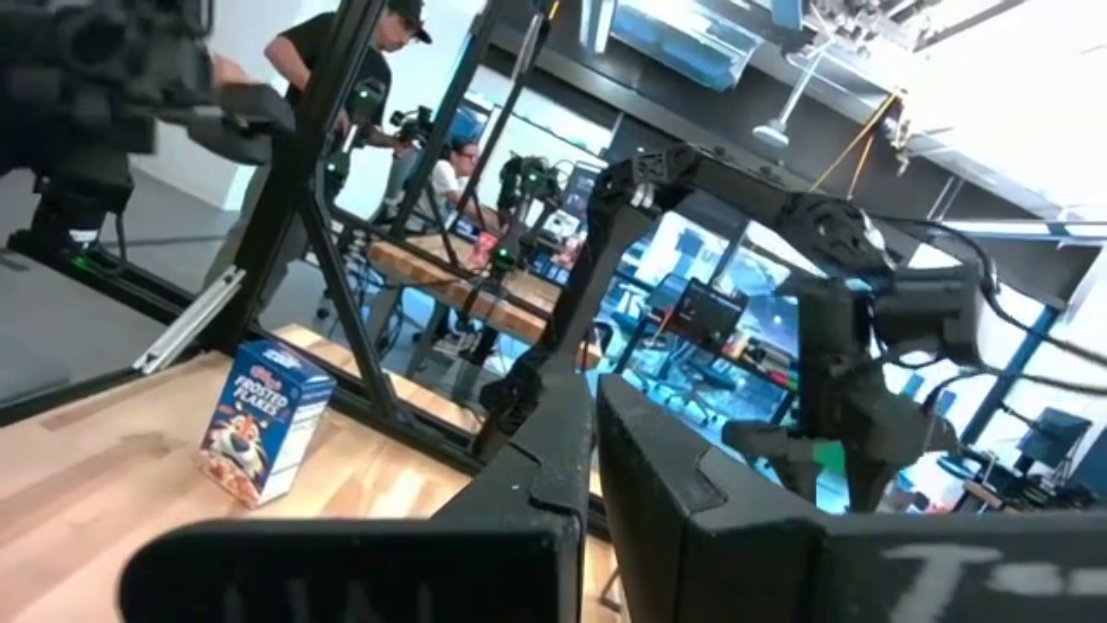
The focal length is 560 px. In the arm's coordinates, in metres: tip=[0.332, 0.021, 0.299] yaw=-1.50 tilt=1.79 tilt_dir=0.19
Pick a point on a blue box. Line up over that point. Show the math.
Blue box: pixel (265, 421)
Spot straight below the gripper: below the picture
Error right in the picture ≈ -0.165 m
Error up in the picture ≈ 0.341 m
Picture right, in the arm's axes = (cos(yaw), sin(yaw)) = (cos(-1.50), sin(-1.50)) = (0.071, -0.997)
Picture up, in the arm's axes = (-sin(yaw), cos(yaw)) = (0.997, 0.071)
Move = error right × picture right + error up × picture up = -0.165 × (0.071, -0.997) + 0.341 × (0.997, 0.071) = (0.328, 0.189) m
Goal = tip + move = (0.332, 0.021) + (0.328, 0.189) = (0.660, 0.210) m
Length of the move = √(0.328² + 0.189²) = 0.379 m
Already lined up (within 0.02 m)? 0.379 ≥ 0.02, so no
